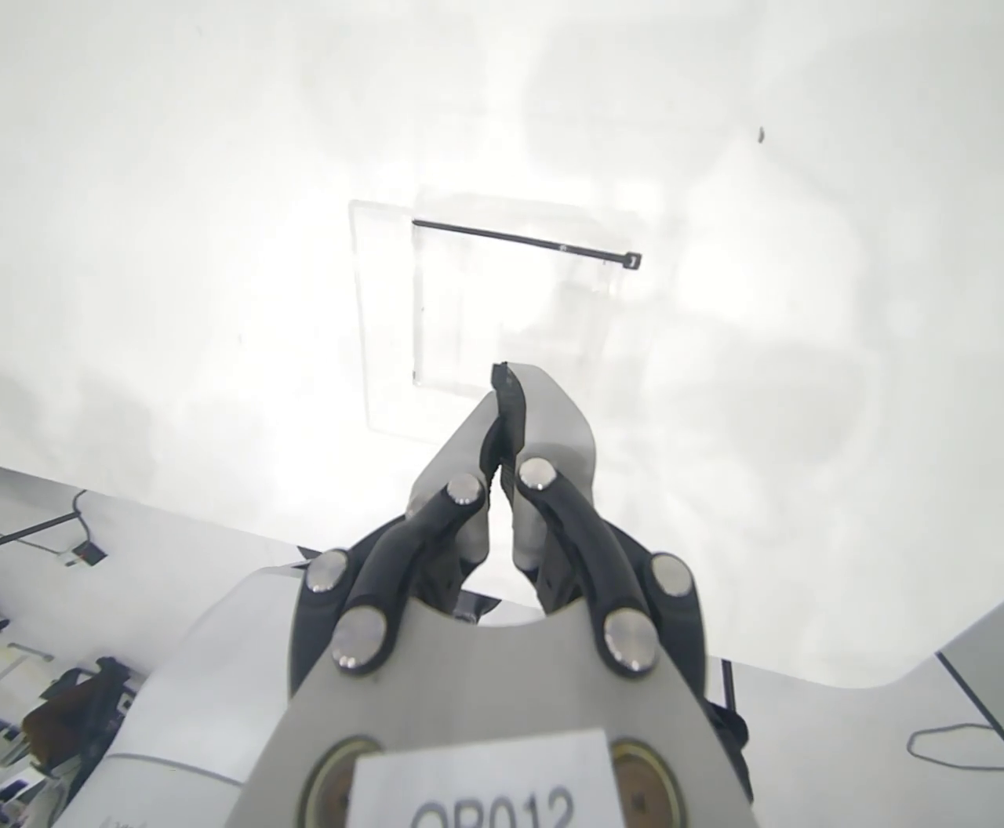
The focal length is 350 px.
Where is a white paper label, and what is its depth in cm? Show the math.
Pixel: (555, 780)
Endpoints: (354, 778), (613, 778)
Size in pixels = 613 - 354 = 259 px
True size ≈ 3.2 cm
Depth = focal length * true size / size in pixels = 350 * 3.2 / 259 = 4.3 cm
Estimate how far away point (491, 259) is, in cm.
15.3
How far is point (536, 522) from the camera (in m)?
0.082
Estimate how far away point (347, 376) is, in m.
0.200
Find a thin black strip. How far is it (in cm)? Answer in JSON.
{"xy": [632, 259], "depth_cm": 14.1}
